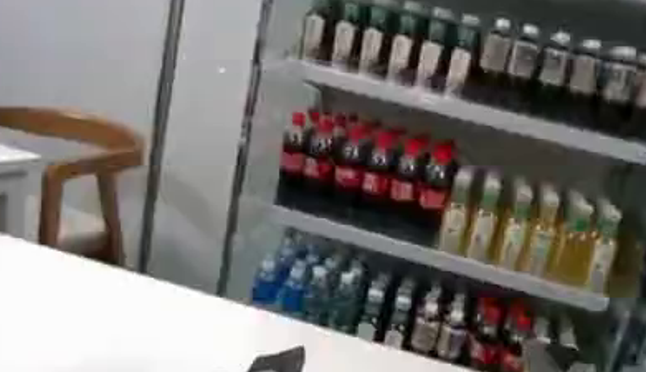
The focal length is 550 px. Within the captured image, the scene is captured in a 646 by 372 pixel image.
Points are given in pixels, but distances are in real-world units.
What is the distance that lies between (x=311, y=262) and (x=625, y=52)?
0.937 m

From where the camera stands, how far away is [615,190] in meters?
1.404

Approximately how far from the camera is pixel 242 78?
6.695ft

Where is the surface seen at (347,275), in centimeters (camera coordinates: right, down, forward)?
(6.6, 23.2, 141.3)

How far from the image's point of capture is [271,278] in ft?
4.786

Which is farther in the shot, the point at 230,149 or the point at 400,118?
the point at 230,149

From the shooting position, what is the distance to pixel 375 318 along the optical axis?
1.386 m

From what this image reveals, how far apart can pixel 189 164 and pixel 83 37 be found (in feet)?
1.990

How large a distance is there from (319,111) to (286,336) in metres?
0.992

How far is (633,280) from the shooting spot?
110.8 centimetres

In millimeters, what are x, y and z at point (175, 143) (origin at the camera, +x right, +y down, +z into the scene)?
(-537, -152, 2163)

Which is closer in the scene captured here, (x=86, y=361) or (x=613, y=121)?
(x=86, y=361)

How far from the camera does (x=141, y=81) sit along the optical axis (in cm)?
217.5

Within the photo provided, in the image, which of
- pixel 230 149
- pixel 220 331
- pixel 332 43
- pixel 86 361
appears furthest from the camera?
pixel 230 149

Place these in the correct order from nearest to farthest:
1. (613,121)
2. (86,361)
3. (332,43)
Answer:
(86,361)
(613,121)
(332,43)

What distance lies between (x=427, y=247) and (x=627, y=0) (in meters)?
0.720

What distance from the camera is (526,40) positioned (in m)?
1.233

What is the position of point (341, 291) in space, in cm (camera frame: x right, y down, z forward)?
(4.8, 27.1, 139.0)

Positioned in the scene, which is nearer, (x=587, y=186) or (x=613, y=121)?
(x=613, y=121)

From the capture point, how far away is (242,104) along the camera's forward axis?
2054mm

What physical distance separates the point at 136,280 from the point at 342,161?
768 mm

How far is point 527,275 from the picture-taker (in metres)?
1.253

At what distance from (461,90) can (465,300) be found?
0.557 meters
